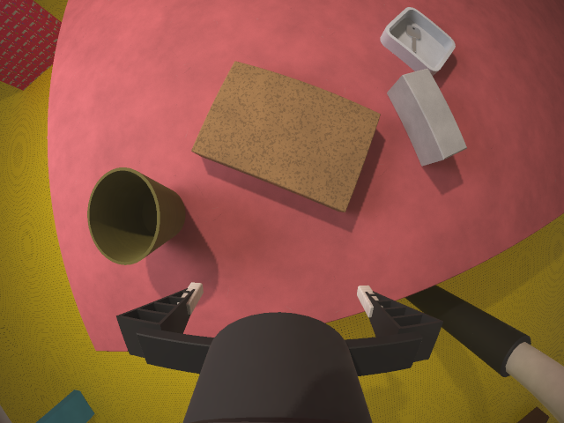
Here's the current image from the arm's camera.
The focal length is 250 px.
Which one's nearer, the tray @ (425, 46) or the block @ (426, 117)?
The block is nearer the lens.

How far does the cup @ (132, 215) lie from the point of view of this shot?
26.8 centimetres.

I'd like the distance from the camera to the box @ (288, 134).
Roughly 25.0 centimetres.

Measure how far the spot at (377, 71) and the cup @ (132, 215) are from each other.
Around 35.8 centimetres, point to point.

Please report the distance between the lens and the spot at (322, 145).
25.0 centimetres or so.

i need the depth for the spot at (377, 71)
27.9 centimetres.

